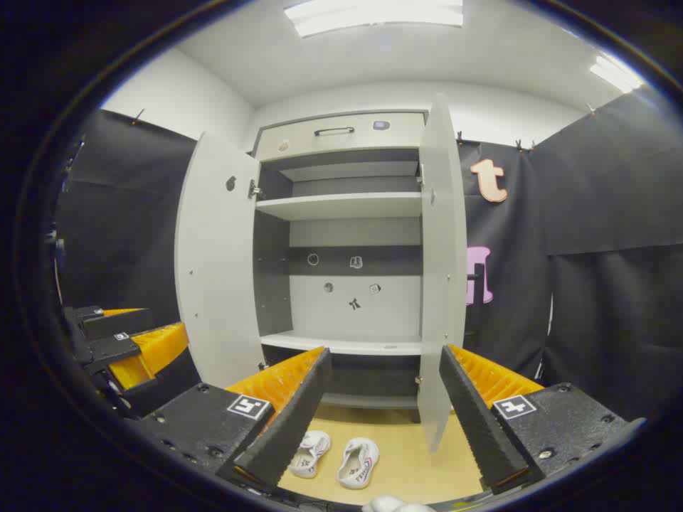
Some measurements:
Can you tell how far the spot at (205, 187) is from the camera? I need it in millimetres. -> 393
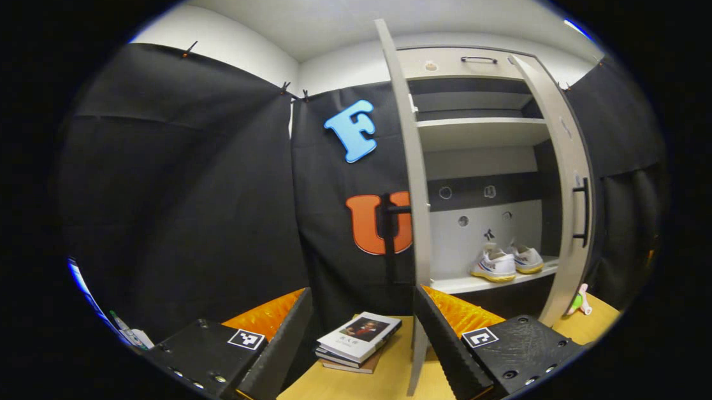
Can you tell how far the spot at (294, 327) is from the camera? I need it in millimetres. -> 97
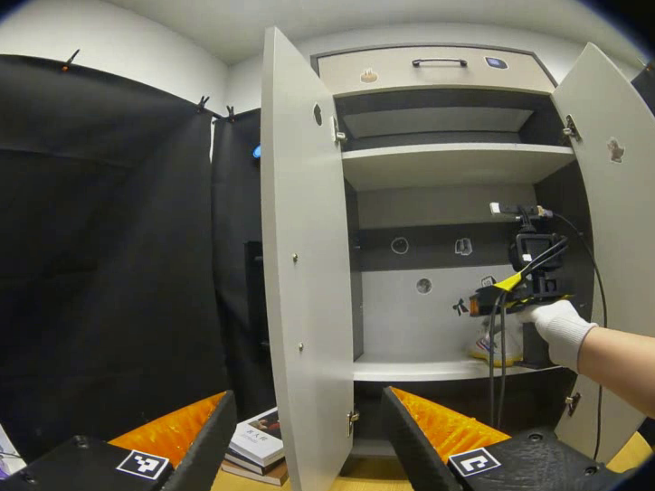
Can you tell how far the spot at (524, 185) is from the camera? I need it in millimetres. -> 637
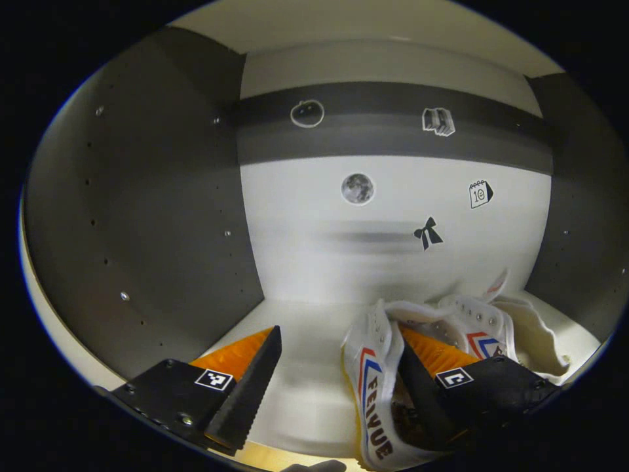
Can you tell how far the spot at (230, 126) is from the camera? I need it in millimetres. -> 235
